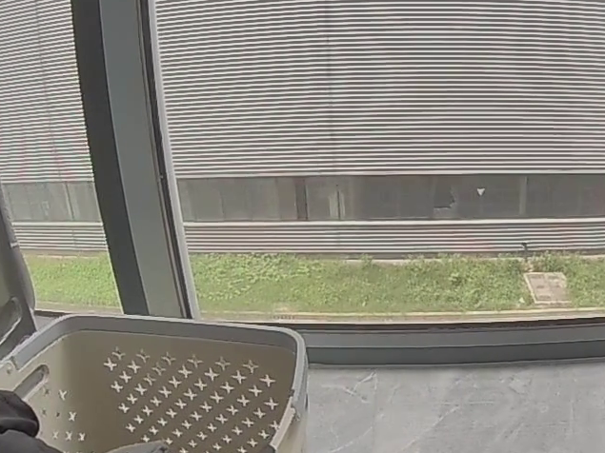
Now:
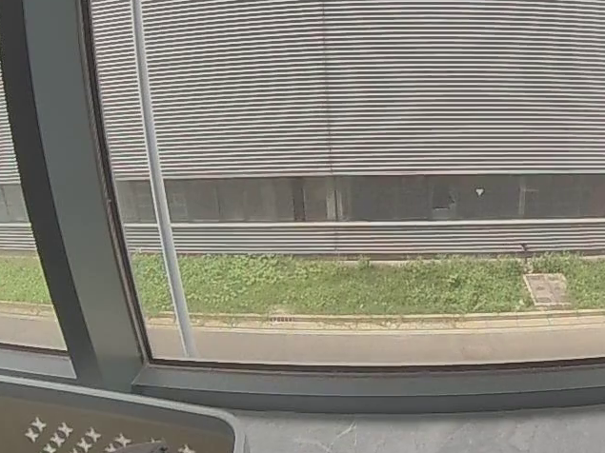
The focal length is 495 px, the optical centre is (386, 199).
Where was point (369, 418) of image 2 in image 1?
[385, 370]
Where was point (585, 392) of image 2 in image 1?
[574, 348]
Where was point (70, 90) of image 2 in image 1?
[131, 81]
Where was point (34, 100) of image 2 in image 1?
[104, 87]
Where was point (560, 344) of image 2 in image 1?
[552, 307]
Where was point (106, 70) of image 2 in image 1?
[160, 65]
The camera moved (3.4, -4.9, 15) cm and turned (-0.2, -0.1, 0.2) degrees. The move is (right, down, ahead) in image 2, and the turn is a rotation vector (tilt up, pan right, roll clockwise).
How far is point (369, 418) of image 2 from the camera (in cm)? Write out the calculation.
Same point in image 1: (385, 370)
Lens distortion: too large to triangulate
Depth ≈ 90.2 cm
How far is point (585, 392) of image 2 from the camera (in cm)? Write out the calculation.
Same point in image 1: (574, 348)
Lens distortion: too large to triangulate
Depth ≈ 89.7 cm
